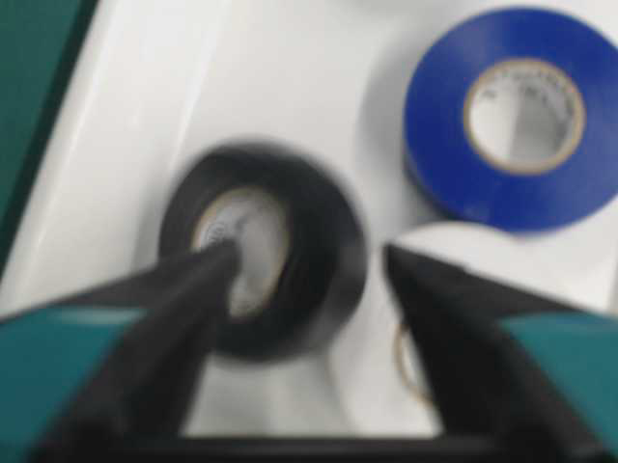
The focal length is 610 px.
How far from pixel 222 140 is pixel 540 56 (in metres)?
0.110

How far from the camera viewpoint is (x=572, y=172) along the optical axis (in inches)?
7.35

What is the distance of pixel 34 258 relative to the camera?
0.598 ft

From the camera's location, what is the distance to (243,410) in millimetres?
206

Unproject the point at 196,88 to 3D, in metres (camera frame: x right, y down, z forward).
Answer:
(-0.038, -0.051, 0.226)

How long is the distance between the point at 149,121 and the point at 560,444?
0.557 ft

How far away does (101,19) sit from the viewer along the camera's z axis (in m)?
0.196

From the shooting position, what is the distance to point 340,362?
187mm

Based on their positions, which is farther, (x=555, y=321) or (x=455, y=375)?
(x=455, y=375)

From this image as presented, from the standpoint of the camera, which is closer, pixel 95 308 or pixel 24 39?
pixel 95 308

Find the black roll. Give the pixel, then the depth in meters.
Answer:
[263, 251], 0.188 meters

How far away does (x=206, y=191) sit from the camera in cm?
19.5

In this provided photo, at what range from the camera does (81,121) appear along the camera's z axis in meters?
0.189

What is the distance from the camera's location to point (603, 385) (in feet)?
0.280

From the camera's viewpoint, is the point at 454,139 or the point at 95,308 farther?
the point at 454,139

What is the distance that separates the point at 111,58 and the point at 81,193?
4.4 centimetres

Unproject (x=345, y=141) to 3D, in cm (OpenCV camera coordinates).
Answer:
(1.6, -3.1, 21.7)

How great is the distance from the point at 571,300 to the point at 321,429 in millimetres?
119
